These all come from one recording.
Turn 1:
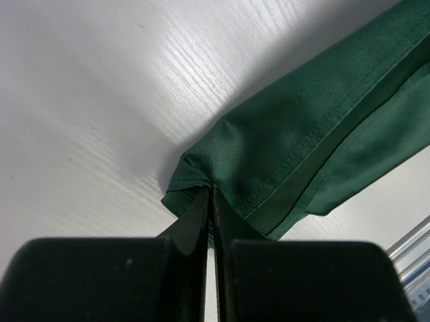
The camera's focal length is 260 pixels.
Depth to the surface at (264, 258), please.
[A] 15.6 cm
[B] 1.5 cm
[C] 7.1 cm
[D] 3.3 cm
[D]
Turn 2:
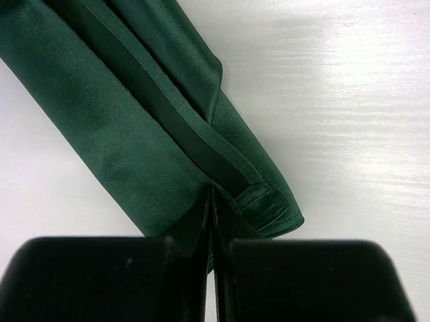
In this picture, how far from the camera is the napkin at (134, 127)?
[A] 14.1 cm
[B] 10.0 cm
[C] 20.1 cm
[A]
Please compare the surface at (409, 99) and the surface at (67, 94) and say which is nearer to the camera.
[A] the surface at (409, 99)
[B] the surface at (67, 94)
[A]
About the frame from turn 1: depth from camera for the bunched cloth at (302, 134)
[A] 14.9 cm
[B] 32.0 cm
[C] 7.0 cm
[A]
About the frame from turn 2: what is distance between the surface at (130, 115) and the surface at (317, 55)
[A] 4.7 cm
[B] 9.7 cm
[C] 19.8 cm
[B]
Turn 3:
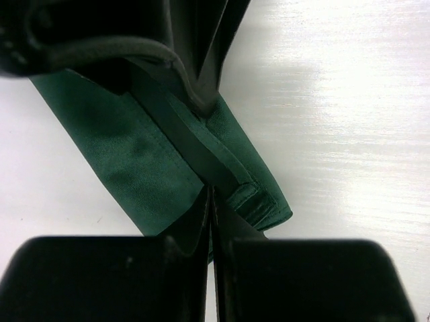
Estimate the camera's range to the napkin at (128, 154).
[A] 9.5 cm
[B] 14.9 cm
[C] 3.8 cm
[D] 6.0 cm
[B]
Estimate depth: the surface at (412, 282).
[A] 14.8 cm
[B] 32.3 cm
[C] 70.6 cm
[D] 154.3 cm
[A]
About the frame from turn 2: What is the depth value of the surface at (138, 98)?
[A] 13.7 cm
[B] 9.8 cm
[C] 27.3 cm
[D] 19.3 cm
[A]
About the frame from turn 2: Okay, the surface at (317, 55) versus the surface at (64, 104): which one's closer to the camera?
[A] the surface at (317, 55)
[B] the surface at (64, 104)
[A]
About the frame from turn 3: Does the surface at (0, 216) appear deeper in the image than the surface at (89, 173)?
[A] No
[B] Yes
[B]
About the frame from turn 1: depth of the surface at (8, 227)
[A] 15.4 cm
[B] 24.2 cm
[A]
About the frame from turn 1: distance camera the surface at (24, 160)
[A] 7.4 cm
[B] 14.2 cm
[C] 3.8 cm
[B]
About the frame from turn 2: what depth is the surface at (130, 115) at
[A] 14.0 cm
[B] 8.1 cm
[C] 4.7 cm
[A]
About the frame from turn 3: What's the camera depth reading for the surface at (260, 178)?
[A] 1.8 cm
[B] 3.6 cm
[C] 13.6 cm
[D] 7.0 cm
[C]
